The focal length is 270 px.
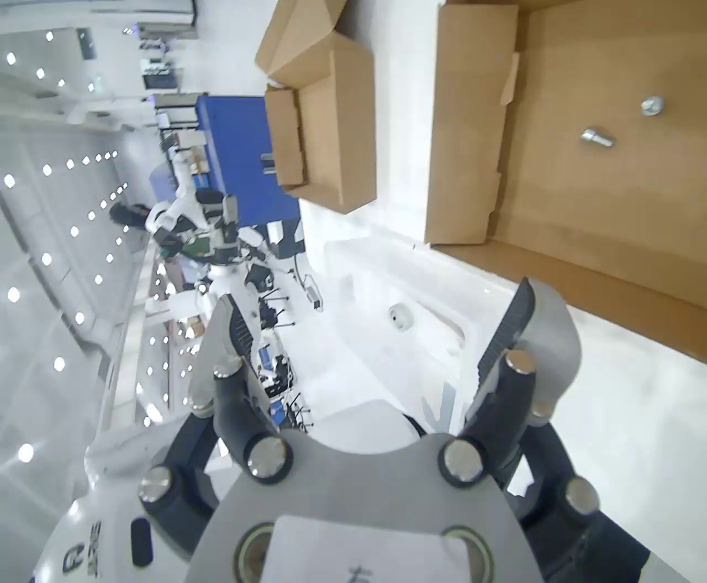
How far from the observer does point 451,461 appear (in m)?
0.056

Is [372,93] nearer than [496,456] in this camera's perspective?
No

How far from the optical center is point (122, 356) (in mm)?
4132

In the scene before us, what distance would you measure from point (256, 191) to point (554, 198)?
133.5 centimetres

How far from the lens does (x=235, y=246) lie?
531 mm

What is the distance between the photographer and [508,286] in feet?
0.979

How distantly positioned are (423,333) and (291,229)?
1.956 meters

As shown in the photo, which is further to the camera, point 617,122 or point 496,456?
point 617,122

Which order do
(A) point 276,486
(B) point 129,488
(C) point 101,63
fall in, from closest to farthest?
(A) point 276,486, (B) point 129,488, (C) point 101,63

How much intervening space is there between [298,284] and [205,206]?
251.2 cm

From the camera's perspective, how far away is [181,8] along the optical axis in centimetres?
343.2

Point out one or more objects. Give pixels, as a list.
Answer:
- white ring (400, 318)

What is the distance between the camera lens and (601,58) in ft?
0.585

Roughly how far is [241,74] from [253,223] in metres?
2.874

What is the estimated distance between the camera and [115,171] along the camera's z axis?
205.78 inches

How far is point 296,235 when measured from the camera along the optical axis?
2.272m

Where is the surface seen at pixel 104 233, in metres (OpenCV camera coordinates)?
(-5.231, -0.929, 4.858)

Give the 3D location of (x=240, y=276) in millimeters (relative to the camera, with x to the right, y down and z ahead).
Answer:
(-268, -7, 562)
